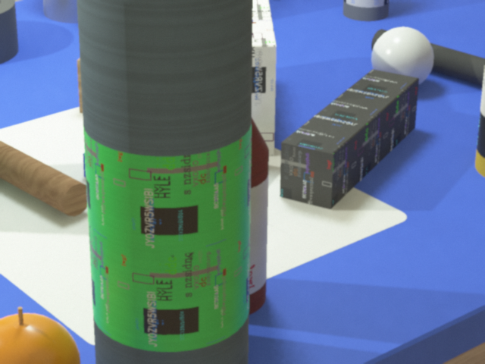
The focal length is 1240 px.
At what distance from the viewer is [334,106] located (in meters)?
0.956

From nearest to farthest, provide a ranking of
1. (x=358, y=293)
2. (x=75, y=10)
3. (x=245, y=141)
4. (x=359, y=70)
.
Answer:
(x=245, y=141) → (x=358, y=293) → (x=359, y=70) → (x=75, y=10)

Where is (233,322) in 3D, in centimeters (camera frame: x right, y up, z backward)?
(-0.5, -7.6, -67.7)

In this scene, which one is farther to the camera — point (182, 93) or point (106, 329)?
point (106, 329)

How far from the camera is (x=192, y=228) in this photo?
0.634 meters

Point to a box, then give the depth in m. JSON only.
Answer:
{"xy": [348, 138], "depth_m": 0.903}

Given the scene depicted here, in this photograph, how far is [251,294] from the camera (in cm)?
76.7

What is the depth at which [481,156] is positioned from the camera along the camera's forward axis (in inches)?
37.39

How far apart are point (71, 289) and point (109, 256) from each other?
6.08 inches

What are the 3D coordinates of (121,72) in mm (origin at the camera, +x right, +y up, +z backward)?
(-58, 53, -599)

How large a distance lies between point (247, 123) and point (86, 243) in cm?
25.0

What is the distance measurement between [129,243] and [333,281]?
0.209 metres

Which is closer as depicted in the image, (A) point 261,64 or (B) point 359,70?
(A) point 261,64

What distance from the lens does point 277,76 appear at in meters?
1.135

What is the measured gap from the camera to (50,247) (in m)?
0.846

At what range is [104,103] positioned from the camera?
612 mm

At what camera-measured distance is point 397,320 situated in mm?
769

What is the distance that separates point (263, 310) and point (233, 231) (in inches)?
5.45
